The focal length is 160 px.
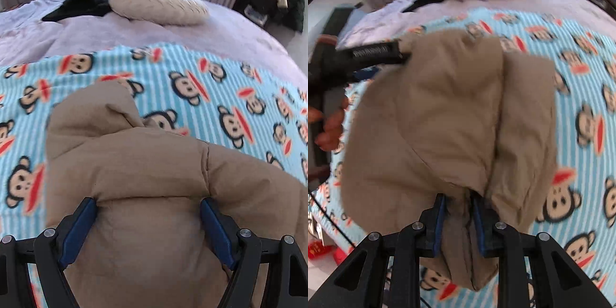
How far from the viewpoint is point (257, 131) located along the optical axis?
0.875 feet

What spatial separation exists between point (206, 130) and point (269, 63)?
0.487 meters

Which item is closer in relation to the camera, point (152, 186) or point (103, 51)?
point (152, 186)

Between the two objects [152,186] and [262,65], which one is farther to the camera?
[262,65]

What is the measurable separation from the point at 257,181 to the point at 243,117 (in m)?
0.223

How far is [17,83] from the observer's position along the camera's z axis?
222 mm

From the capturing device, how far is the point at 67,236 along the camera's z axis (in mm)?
62

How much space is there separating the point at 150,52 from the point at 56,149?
283 millimetres

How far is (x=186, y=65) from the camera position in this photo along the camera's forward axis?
0.969ft

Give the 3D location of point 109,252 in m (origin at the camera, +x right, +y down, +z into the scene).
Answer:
(-0.026, 0.059, 0.083)

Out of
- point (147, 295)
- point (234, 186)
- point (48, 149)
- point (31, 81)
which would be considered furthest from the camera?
point (31, 81)

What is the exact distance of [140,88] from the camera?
0.258 m

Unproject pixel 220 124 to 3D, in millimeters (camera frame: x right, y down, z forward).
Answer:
(109, -49, 252)

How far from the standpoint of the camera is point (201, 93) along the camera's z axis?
0.894 feet

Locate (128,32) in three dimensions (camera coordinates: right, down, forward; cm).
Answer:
(-6.4, -32.6, 34.8)

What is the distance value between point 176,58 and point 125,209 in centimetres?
31.3

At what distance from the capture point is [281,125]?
0.293 metres

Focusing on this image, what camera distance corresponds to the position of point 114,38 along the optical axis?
330 mm

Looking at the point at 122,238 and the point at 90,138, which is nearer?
the point at 122,238

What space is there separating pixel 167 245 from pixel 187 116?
0.202 metres

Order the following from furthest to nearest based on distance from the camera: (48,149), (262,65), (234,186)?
1. (262,65)
2. (48,149)
3. (234,186)

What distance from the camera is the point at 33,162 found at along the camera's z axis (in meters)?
0.191

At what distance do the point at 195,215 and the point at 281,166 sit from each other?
0.269 meters
